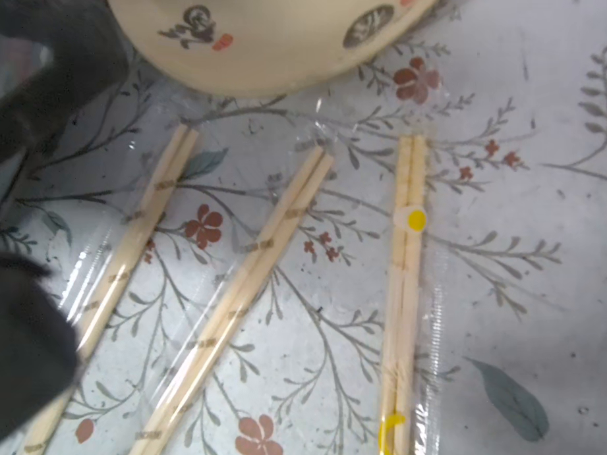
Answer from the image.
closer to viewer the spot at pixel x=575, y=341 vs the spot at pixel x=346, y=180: spot at pixel x=575, y=341
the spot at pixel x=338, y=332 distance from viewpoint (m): 0.142
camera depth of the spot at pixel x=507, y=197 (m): 0.126
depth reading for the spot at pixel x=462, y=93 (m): 0.135
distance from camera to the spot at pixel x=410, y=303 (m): 0.134
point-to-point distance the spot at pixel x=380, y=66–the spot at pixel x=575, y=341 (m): 0.098
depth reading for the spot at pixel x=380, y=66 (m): 0.147
